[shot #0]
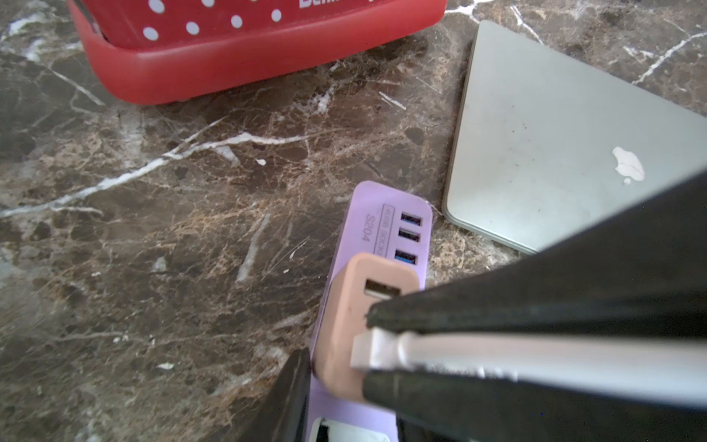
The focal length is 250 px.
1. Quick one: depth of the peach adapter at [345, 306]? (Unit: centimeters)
7.5 cm.
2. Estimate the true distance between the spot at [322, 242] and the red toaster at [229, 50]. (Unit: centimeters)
12.4 cm.
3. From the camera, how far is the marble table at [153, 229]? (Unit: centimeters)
14.7 cm.
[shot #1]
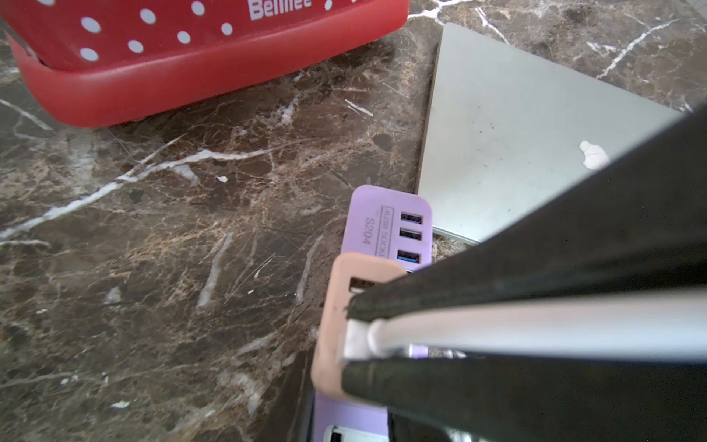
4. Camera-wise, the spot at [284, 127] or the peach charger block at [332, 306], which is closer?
The peach charger block at [332, 306].
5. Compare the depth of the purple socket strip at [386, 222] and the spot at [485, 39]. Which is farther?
The spot at [485, 39].
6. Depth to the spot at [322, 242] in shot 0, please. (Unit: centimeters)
16.1 cm.
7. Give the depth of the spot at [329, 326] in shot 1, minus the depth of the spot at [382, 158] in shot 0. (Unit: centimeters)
-11.9 cm.
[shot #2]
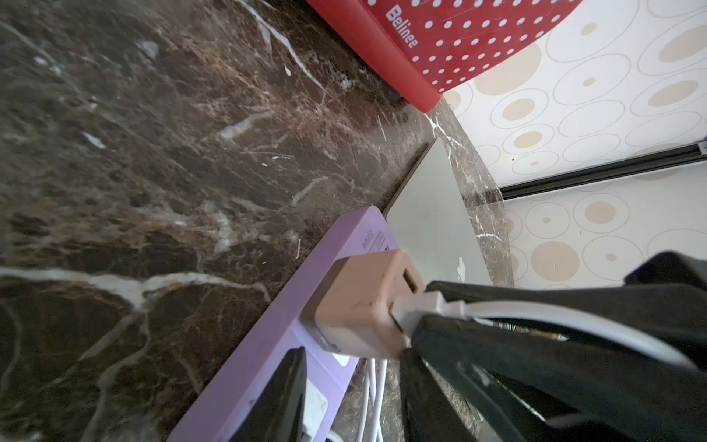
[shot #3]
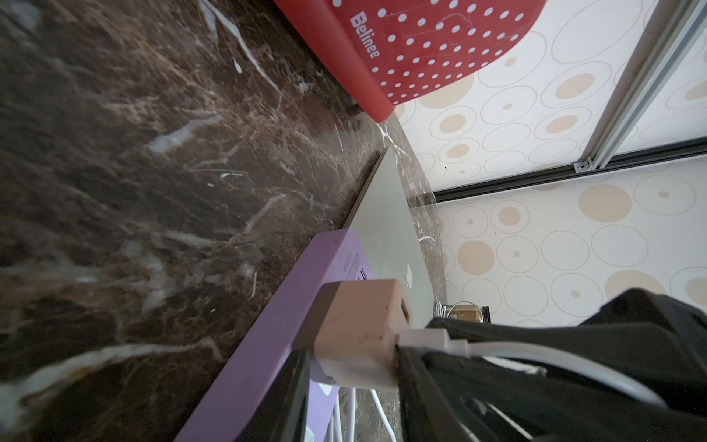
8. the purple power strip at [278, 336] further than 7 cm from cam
Yes.
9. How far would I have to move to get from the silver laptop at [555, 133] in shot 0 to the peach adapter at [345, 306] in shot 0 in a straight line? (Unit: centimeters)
24.1 cm.
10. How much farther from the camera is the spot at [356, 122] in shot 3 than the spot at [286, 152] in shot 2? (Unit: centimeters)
13.6 cm.
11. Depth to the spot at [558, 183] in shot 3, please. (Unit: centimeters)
74.3 cm.
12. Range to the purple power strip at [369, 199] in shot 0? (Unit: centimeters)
14.1 cm.
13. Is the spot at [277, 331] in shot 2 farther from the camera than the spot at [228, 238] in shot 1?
No.
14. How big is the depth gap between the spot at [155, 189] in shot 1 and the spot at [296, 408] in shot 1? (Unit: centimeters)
8.7 cm.
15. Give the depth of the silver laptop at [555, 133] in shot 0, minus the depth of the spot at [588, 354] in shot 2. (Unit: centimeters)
14.6 cm.
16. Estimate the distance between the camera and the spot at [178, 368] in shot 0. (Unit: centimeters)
12.8 cm.
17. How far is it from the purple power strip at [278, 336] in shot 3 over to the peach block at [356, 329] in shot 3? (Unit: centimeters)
4.0 cm.
